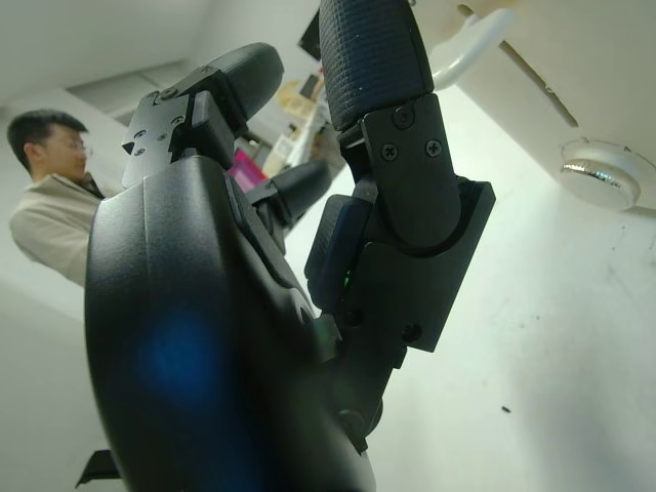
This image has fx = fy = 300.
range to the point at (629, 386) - 4.6 inches
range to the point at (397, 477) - 7.5 inches
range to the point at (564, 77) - 3.9 inches
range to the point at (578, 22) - 3.1 inches
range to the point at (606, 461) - 4.4 inches
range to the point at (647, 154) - 4.0 inches
